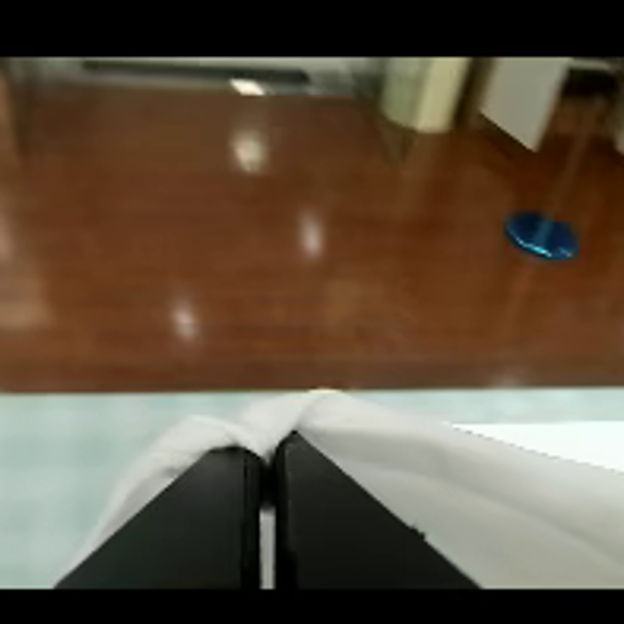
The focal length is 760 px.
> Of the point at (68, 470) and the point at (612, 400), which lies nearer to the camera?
the point at (68, 470)
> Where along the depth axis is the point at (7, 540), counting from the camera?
about 27.7 inches
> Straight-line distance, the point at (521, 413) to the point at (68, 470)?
about 20.8 inches
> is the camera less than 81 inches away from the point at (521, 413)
yes
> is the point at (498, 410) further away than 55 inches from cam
no
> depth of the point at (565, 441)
about 35.5 inches
